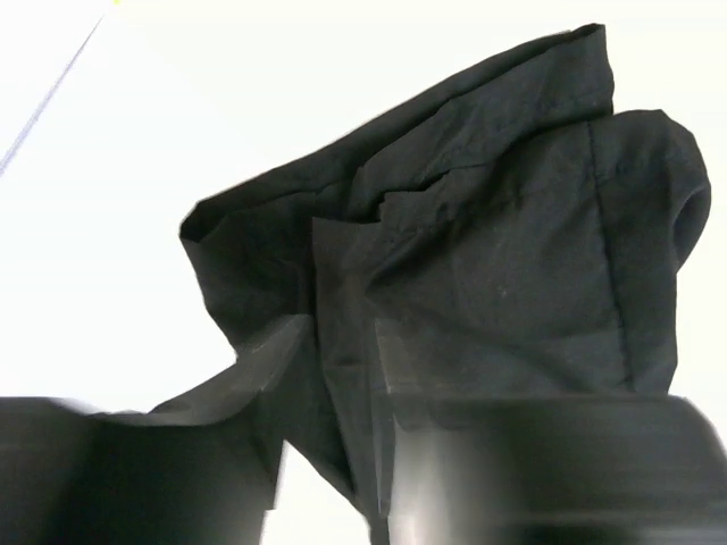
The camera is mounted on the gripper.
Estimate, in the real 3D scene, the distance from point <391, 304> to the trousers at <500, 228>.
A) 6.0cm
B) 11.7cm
A

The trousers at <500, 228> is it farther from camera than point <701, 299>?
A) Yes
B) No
B

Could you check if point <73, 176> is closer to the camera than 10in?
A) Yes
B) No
A

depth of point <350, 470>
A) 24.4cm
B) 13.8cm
A

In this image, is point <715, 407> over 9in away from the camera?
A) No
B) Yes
B

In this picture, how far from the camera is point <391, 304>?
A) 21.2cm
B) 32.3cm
A

